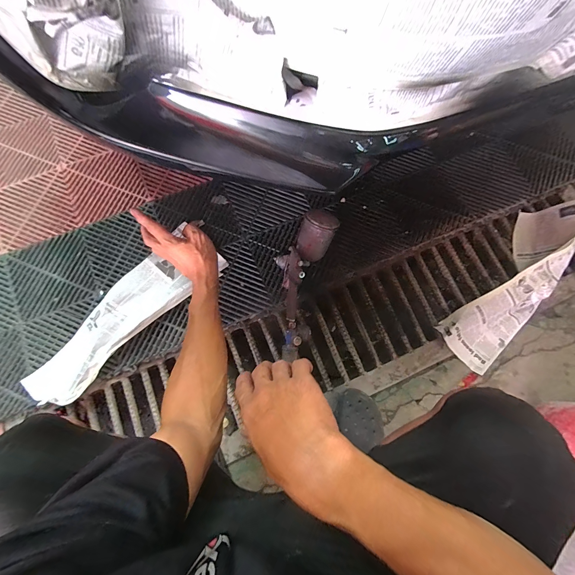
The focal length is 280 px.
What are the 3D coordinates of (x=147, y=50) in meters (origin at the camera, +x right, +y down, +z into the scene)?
(-0.162, -0.274, 0.324)

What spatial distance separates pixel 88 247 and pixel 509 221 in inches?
45.86

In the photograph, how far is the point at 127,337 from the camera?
65.4 centimetres

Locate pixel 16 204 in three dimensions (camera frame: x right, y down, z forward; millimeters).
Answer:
(-772, -237, 797)

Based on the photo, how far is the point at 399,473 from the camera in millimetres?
285

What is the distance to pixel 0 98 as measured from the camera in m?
0.869

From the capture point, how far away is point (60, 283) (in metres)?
0.741

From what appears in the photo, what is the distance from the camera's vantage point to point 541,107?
2.711ft

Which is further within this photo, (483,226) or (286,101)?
(483,226)

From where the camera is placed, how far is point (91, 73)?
1.052ft

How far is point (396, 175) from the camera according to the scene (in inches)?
32.14

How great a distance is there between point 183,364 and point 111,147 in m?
0.742

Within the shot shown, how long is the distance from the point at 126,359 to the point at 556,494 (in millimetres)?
769

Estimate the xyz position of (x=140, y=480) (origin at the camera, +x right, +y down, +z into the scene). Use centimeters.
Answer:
(-14.5, 19.1, 27.8)

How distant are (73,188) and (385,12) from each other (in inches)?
34.99

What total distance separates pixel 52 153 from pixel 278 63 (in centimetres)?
89.1

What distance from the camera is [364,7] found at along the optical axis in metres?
0.231

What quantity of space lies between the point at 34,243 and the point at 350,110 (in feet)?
2.875

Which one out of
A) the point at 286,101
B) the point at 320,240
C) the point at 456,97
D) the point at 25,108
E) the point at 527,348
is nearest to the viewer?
the point at 286,101

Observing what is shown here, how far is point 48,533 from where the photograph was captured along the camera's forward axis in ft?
0.683

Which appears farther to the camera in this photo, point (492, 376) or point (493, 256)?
point (493, 256)

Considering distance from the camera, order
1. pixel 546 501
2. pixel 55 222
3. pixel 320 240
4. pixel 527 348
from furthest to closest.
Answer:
1. pixel 55 222
2. pixel 527 348
3. pixel 320 240
4. pixel 546 501
